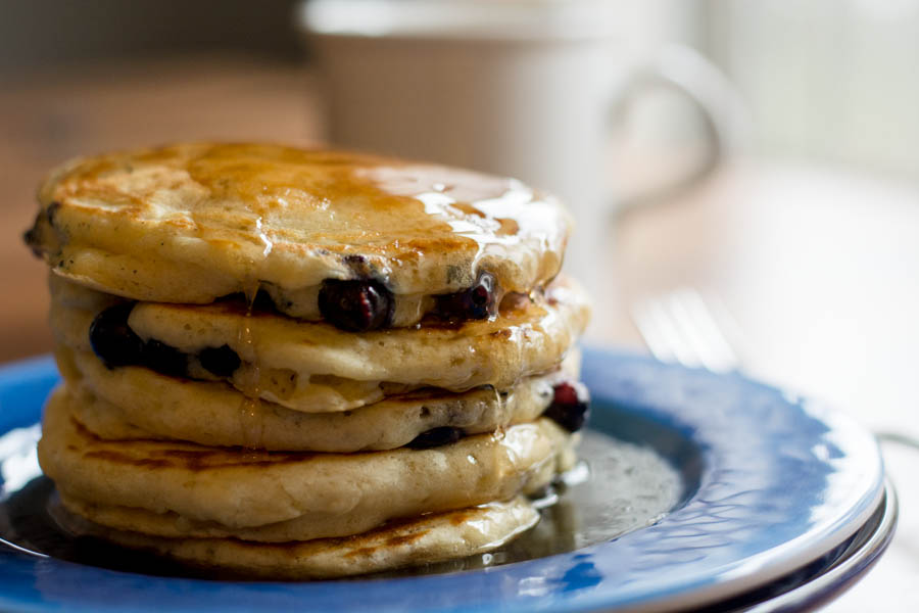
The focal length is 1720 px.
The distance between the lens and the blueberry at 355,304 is 29.6cm.
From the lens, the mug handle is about 55.3cm away.
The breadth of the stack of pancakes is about 9.6cm.
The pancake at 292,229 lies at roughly 30.9cm from the camera.
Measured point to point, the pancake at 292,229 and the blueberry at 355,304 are 2.3cm apart.
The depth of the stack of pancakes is 29.9cm.
